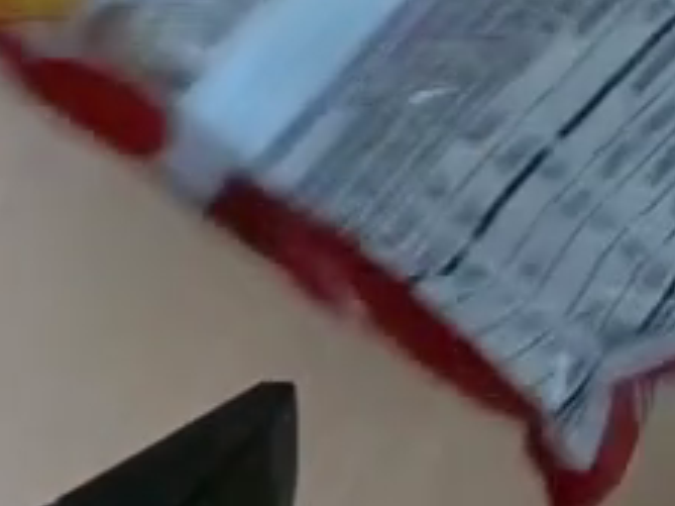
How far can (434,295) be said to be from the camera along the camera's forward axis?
0.122 meters

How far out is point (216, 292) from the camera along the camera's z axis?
162 mm

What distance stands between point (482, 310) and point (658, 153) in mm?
29

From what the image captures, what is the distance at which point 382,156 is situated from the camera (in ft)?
0.378

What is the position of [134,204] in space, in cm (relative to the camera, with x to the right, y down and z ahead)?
(-3.1, -0.8, 15.9)

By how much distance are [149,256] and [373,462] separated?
0.051 m

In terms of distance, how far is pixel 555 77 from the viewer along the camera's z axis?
11.3cm

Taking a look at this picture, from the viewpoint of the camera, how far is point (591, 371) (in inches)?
4.95

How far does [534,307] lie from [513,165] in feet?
0.062

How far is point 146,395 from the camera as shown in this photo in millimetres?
165

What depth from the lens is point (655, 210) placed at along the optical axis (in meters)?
0.119

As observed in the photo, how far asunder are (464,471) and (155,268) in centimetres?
6.2

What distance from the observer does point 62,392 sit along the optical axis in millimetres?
165

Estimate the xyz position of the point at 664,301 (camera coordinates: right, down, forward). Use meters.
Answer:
(0.043, 0.006, 0.124)

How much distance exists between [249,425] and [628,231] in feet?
0.181

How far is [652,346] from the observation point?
0.126 meters

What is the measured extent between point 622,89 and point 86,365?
97mm

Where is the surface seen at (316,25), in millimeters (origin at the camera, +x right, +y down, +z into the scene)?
(-2, -25, 110)
